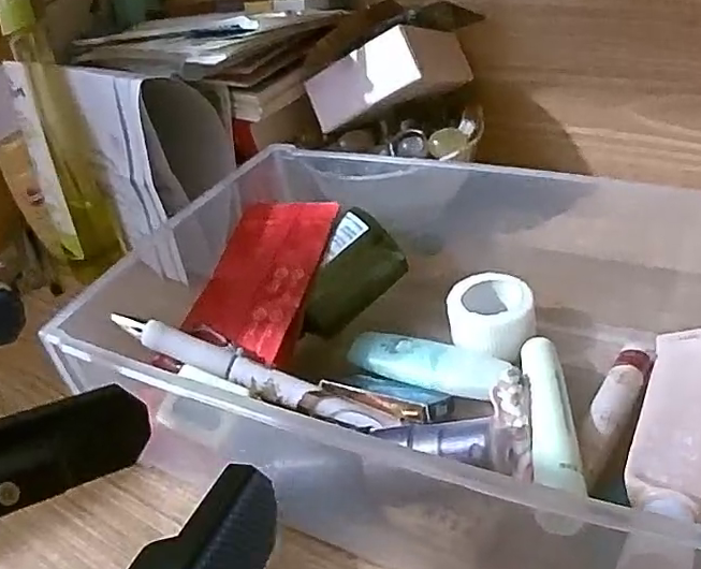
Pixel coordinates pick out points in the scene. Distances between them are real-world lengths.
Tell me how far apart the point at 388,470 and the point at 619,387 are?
11.7 cm

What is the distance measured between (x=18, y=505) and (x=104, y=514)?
0.547 feet

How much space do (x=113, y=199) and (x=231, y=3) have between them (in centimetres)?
14.8

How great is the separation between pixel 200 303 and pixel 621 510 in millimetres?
212

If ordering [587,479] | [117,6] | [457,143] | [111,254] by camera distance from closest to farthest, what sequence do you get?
[587,479] → [457,143] → [111,254] → [117,6]

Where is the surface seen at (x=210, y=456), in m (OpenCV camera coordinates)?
(-0.052, 0.061, 0.232)

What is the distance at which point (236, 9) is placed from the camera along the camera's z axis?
40.8 centimetres

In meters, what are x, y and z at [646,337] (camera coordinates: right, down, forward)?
(0.134, 0.024, 0.279)

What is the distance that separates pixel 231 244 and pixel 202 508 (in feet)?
0.739

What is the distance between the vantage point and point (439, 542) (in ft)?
0.604

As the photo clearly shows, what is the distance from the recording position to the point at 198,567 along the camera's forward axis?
0.288ft

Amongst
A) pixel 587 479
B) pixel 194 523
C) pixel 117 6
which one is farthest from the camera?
pixel 117 6

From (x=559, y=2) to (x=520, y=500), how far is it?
29.8cm

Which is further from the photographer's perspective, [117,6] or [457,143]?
[117,6]

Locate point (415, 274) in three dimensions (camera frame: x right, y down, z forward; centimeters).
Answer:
(3.3, -0.5, 33.7)

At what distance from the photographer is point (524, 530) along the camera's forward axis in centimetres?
15.6

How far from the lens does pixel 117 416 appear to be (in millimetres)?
135

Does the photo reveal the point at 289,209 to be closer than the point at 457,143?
Yes

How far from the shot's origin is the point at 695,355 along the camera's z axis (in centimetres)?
24.3

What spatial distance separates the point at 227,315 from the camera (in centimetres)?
28.7

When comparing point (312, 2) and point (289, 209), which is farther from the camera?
point (312, 2)

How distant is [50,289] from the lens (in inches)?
16.91

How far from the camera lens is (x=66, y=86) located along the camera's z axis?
1.223 ft
